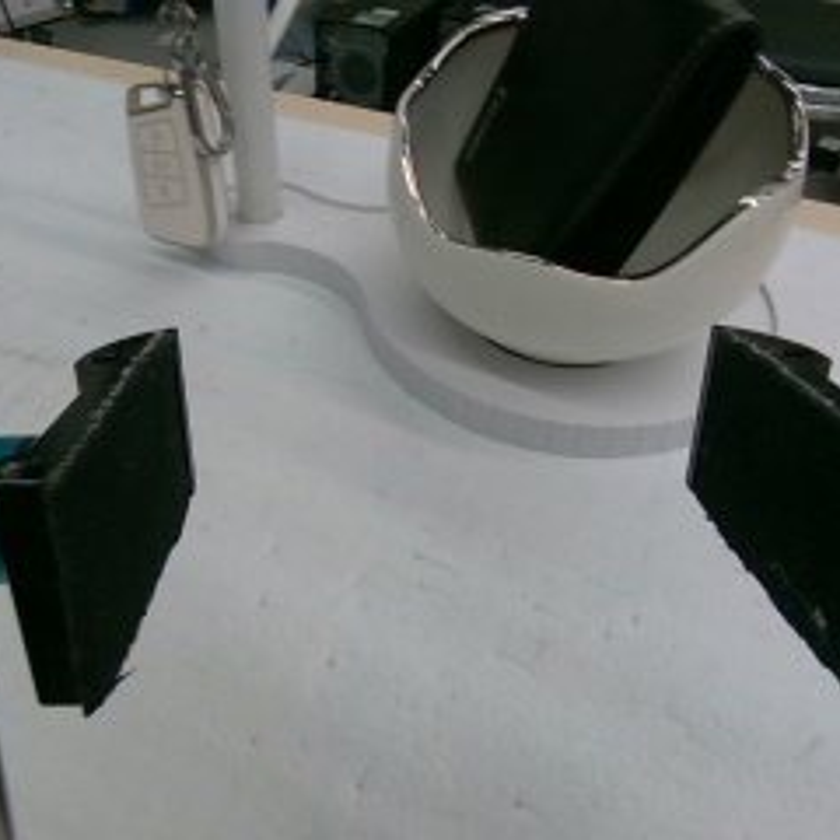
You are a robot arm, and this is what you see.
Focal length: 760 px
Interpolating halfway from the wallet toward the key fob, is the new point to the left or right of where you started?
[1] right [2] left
[2] left
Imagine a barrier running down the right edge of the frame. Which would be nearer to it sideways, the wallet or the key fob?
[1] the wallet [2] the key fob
[1] the wallet
